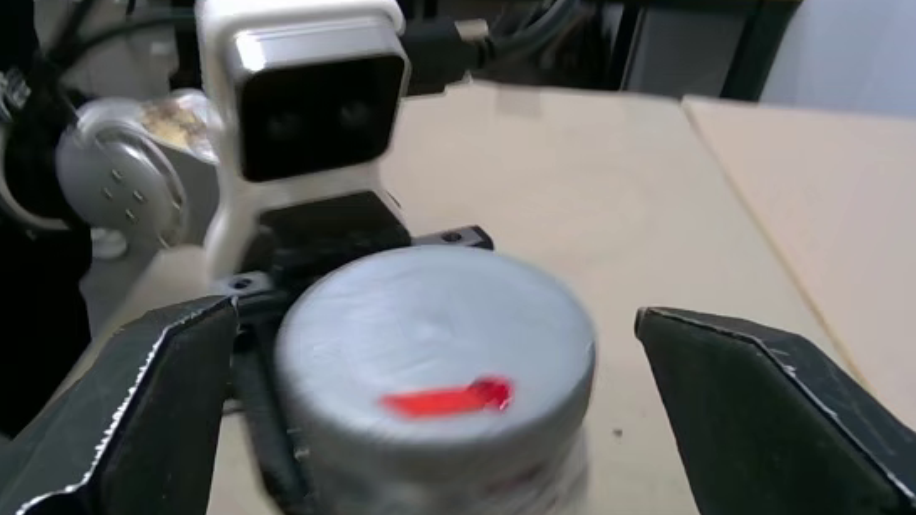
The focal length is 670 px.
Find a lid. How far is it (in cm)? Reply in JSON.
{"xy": [437, 358], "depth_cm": 10.2}
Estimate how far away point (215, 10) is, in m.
0.147
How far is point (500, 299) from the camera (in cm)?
11.2
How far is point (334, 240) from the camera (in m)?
0.169
